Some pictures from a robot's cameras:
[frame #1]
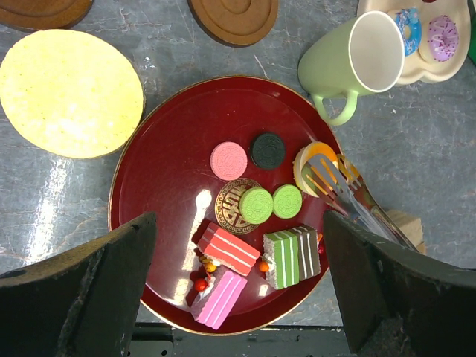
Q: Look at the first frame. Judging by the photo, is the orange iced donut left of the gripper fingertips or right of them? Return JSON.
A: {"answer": "right"}
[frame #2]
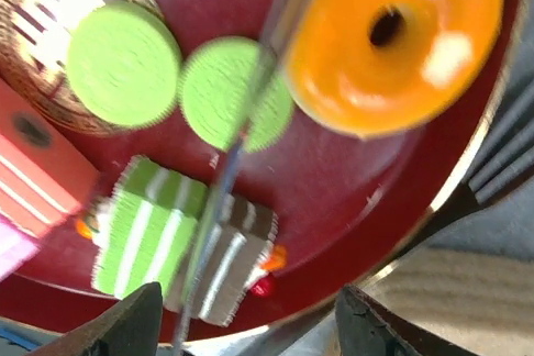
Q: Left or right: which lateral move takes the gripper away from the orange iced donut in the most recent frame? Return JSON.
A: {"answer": "left"}
